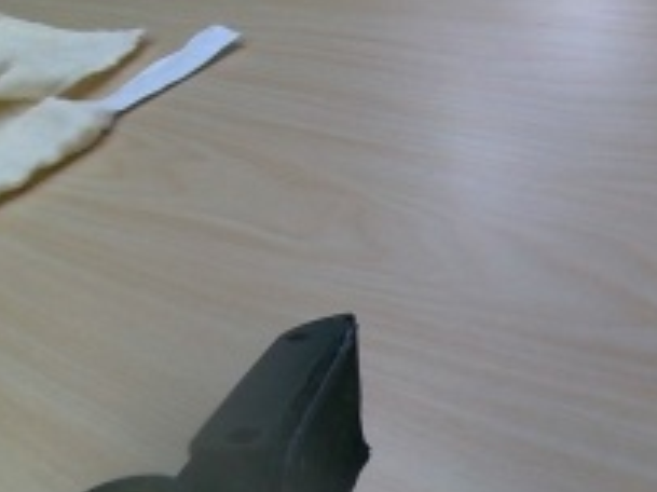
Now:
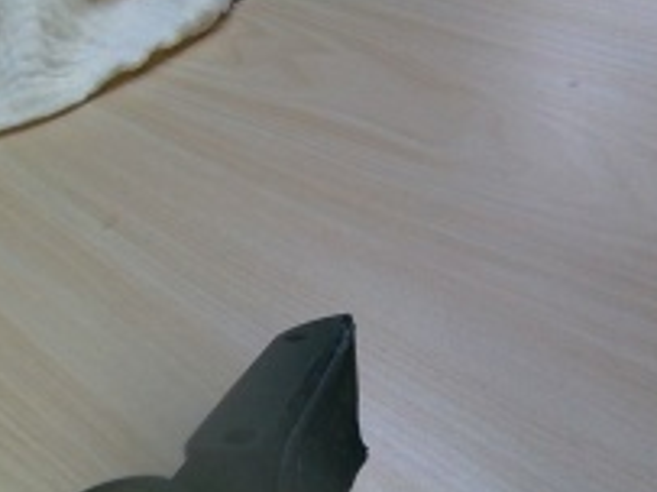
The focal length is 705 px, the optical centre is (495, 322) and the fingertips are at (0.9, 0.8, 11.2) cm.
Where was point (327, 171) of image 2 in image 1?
[201, 272]
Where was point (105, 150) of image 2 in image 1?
out of view
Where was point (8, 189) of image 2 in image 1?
out of view
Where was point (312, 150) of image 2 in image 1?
[187, 253]
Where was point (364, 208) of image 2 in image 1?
[235, 304]
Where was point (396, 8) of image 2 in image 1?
[269, 114]
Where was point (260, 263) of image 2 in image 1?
[135, 365]
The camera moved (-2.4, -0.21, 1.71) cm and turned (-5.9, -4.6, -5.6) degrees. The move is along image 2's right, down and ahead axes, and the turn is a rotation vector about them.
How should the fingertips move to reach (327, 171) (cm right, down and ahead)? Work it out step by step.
In image 1: (201, 272)
Lens distortion: small
Without the rotation = (201, 272) rotated by (5.9, 4.6, 5.6) degrees = (271, 175)
Disparity in x = 271 - 327 = -56 px
Pixels from centre = 271 - 495 = -224 px
Depth = (focal length × move right - pixels from centre × move ahead) / disparity = (705 × (-2.4) - (-224) × 1.71) / (-56) = (-1692 - (-383.04)) / (-56) = -1308.96 / (-56) = 23.4 cm
Right of the camera = (x - centre x) × depth / focal length = (327 - 495) × 23.4 / 705 = -5.6 cm
Down from the camera = (y - centre y) × depth / focal length = (171 - 322) × 23.4 / 705 = -5.0 cm
From the fingertips = (right, down, depth) - fingertips = (-5.6, -5.0, 23.4) - (0.9, 0.8, 11.2) = (-6.5, -5.8, 12.2) cm
Between the fingers? no
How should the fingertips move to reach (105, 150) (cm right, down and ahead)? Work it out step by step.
In image 1: out of view, so can't triangulate
Depth ≈ 26.0 cm
Right of the camera = (x - centre x) × depth / focal length = (105 - 495) × 26.0 / 705 = -14.4 cm
Down from the camera = (y - centre y) × depth / focal length = (150 - 322) × 26.0 / 705 = -6.3 cm
From the fingertips = (right, down, depth) - fingertips = (-14.4, -6.3, 26.0) - (0.9, 0.8, 11.2) = (-15.3, -7.1, 14.8) cm
Between the fingers? no
